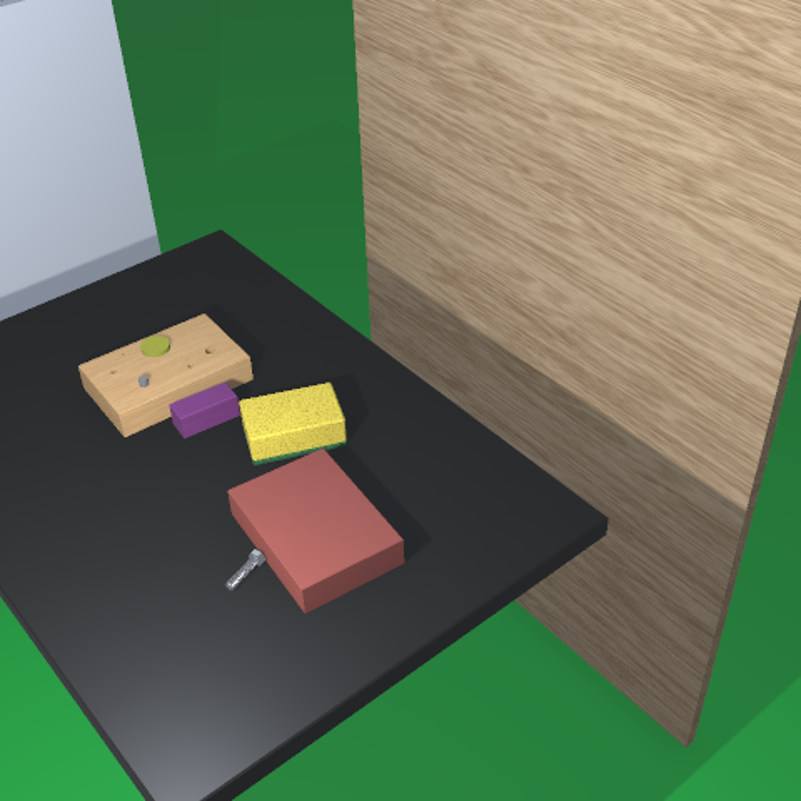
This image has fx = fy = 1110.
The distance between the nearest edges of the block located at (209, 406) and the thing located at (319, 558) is 0.14 m.
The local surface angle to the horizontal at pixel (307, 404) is 0°.
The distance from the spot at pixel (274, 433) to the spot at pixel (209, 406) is 0.10 m.
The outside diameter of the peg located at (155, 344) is 0.04 m.
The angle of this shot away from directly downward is 49°.
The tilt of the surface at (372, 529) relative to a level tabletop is 0°.
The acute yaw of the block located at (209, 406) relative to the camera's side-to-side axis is 33°.
